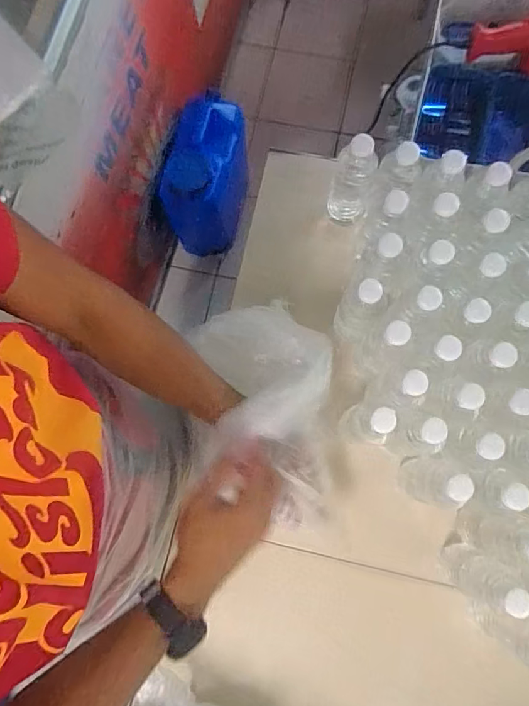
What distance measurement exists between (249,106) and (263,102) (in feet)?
0.177

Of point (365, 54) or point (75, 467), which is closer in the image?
point (75, 467)

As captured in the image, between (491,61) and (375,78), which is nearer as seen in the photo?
(491,61)

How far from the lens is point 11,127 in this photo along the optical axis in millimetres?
694

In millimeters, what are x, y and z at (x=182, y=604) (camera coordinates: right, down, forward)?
(-74, 228, 424)

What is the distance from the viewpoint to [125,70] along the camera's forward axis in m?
0.951

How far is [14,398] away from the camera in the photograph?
0.990ft

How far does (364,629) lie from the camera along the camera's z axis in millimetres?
631

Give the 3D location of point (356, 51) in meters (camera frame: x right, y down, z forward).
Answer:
(0.349, -1.141, 1.767)

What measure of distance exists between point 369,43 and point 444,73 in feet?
3.343

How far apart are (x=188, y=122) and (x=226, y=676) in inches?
47.65

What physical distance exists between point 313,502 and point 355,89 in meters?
1.660

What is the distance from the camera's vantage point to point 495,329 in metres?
0.541

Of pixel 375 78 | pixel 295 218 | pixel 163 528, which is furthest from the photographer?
pixel 375 78

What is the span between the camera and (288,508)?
0.567 metres

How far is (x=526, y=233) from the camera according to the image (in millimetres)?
603

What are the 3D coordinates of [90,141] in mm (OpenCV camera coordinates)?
(-328, -397, 877)

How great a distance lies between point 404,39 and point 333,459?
1.715 metres

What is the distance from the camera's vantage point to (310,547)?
2.115 feet

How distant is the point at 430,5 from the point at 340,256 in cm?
155.4

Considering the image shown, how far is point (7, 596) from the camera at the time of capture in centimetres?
26.0

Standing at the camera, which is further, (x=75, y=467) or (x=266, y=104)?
(x=266, y=104)

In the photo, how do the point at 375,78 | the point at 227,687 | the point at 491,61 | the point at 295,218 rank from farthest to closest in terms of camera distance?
the point at 375,78, the point at 491,61, the point at 295,218, the point at 227,687
